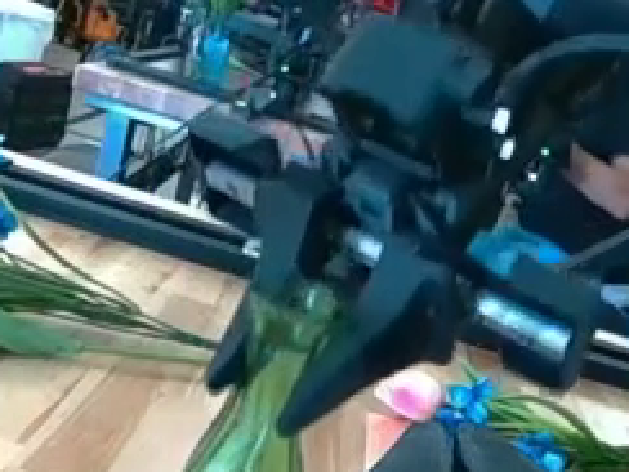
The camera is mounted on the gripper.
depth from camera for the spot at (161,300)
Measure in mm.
663

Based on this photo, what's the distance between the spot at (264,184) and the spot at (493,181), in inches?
3.5

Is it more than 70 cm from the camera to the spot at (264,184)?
no

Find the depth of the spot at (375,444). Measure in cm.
52.4

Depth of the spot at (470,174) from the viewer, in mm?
315

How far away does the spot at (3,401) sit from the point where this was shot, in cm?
46.0

